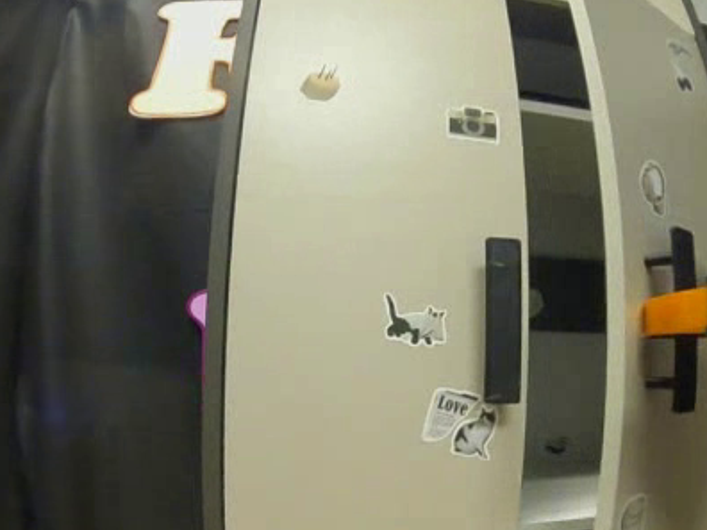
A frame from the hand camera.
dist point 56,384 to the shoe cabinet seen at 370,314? 64.6 cm
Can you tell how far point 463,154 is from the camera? 48.3 cm
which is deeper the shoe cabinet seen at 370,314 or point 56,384 point 56,384
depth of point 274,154 46.6 cm
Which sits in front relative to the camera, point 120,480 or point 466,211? point 466,211
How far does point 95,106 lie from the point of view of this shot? 90.5 cm
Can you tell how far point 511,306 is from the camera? 43.4 cm
